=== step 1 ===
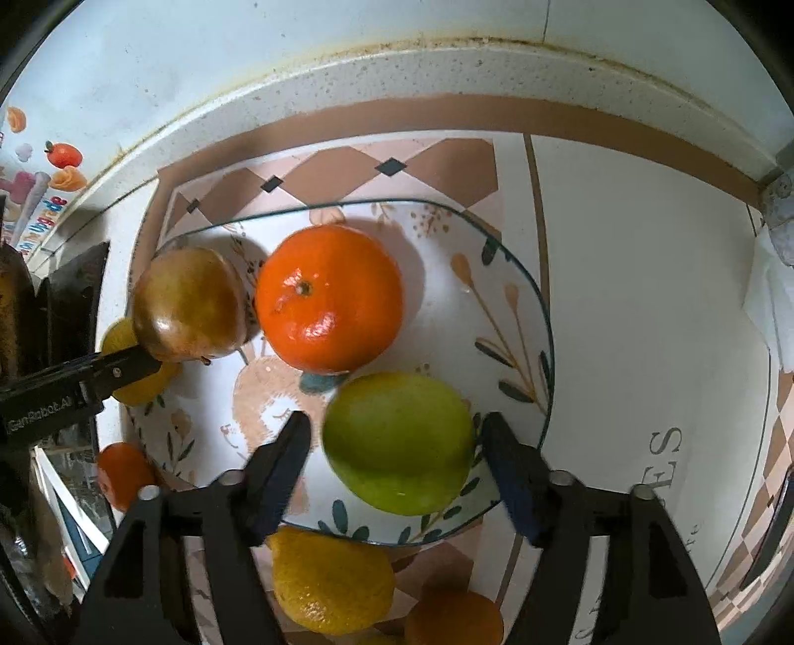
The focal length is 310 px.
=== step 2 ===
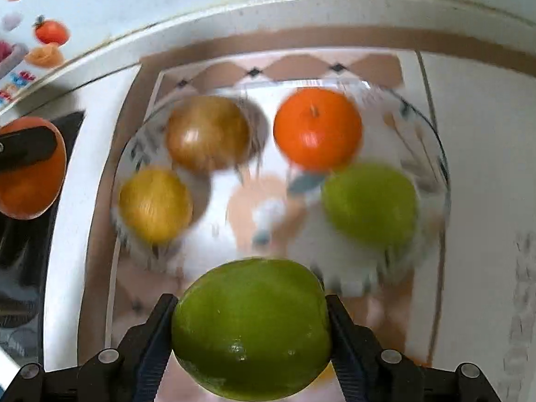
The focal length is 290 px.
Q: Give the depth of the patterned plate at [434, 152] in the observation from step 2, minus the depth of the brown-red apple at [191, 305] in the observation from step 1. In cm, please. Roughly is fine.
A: 5 centimetres.
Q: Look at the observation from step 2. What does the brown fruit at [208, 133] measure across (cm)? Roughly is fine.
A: 6 centimetres.
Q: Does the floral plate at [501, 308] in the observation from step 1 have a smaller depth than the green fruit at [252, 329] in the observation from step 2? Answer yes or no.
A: No.
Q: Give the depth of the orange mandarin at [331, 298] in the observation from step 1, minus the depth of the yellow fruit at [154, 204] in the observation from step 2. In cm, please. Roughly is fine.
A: -9 centimetres.
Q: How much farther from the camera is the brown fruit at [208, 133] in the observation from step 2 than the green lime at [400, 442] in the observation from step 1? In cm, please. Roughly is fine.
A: 9 centimetres.
